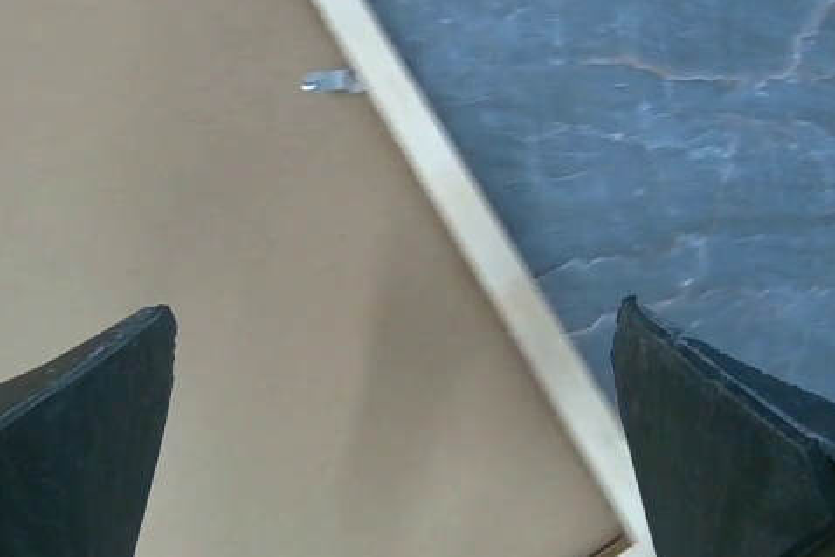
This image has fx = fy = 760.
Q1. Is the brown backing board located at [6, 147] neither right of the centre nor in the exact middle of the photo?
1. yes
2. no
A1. 1.

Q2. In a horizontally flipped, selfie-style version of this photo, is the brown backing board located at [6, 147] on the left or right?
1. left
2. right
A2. 2.

